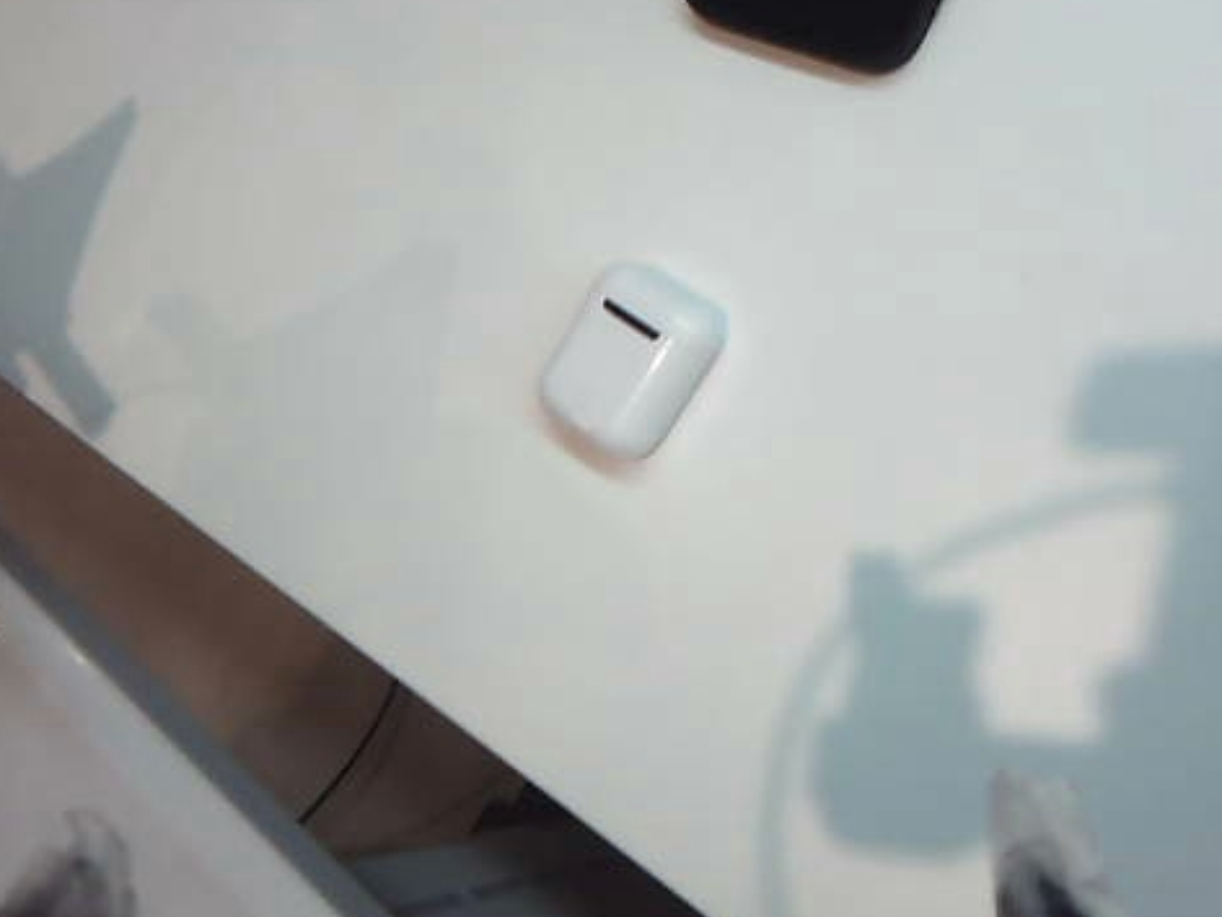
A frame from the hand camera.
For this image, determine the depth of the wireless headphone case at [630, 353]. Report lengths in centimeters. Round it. Its depth is about 35 centimeters.
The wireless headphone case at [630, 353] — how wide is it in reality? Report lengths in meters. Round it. 0.04 meters wide.
